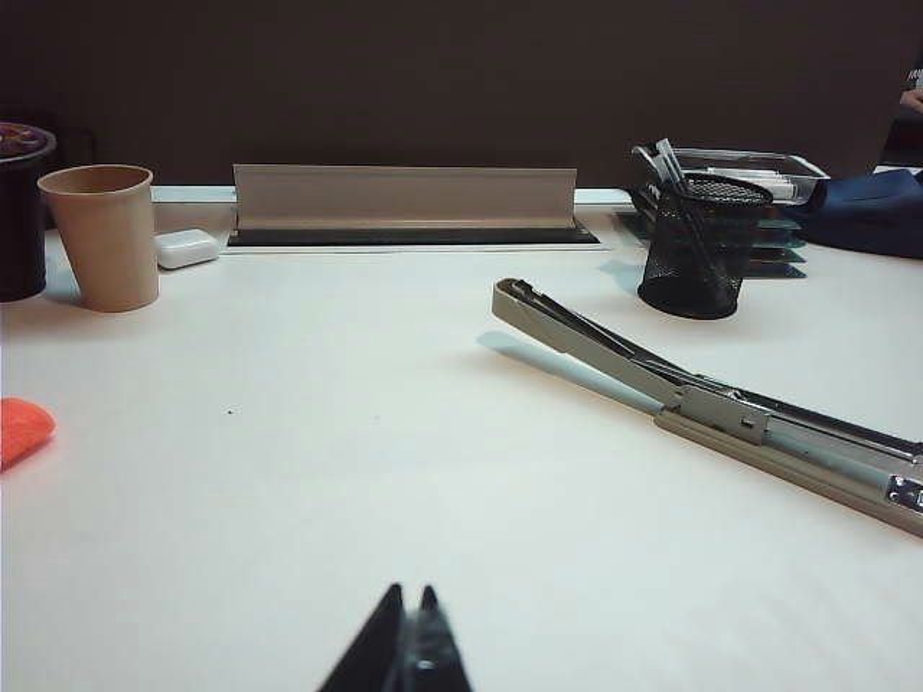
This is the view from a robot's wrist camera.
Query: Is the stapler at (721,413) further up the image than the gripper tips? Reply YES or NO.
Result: YES
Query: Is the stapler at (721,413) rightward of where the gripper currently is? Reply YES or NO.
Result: YES
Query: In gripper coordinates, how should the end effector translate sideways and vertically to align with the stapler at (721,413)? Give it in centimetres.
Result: right 15.1 cm; down 13.9 cm
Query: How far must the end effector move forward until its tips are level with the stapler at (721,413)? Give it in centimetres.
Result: 25.3 cm
